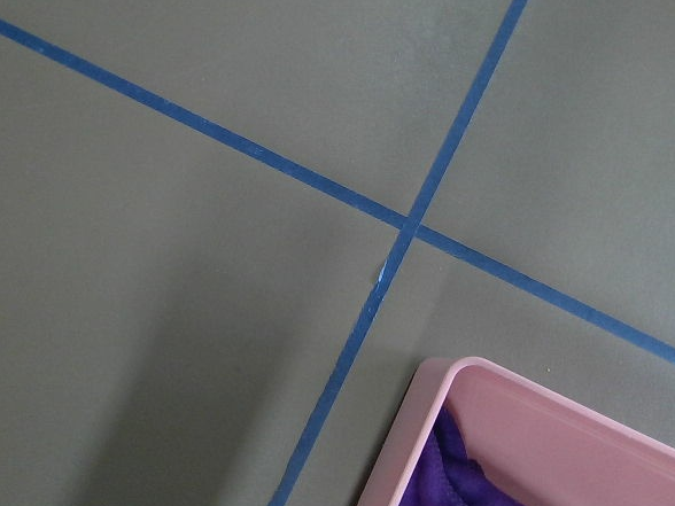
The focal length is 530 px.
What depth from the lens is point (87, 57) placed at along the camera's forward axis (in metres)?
0.37

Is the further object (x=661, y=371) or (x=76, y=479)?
(x=661, y=371)

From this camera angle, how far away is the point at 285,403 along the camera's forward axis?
1.170 feet

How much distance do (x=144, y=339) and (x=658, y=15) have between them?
1.434 ft

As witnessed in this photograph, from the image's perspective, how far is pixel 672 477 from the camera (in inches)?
14.18

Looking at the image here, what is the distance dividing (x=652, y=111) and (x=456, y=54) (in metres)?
0.15

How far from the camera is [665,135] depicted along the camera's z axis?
15.10 inches

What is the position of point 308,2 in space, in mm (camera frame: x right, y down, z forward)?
(-21, -181, 381)

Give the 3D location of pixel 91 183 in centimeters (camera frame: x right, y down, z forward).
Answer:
(-17.0, -4.8, 36.3)

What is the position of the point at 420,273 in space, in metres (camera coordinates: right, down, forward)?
(0.057, 0.014, 0.368)

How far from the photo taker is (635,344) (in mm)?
370

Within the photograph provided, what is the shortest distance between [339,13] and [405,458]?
0.30m

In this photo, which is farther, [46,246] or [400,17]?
[400,17]

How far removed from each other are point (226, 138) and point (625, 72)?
0.29 m

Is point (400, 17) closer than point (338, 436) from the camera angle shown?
No

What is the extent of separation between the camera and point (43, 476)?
34.5cm

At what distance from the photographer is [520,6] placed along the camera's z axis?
1.271 ft

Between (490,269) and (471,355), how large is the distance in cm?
6.1

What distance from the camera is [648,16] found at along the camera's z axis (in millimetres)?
391

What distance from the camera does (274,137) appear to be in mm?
371

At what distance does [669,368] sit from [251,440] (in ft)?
0.95
